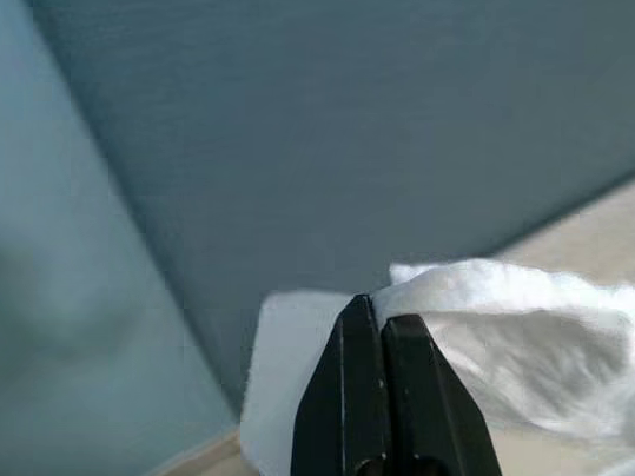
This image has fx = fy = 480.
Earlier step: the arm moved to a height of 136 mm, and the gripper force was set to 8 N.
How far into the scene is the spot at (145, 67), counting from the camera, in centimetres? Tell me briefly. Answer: Somewhere near 28.0 centimetres.
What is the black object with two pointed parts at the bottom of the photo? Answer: It is the gripper, with its two fingers close together.
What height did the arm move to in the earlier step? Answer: The arm moved to a height of 136 mm.
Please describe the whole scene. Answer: A black gripper reaches up from the bottom of the view, with a thin, wrinkled white piece of tissue or cloth at its tips. Behind it are a pale object with rounded corners and large, plain blue-grey surfaces. Parts of a beige surface show at the right and along the bottom.
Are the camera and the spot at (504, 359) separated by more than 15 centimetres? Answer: Nope.
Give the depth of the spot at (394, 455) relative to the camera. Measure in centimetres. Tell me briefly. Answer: Maybe 6.7 centimetres.
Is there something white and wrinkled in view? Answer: Yes, there is.
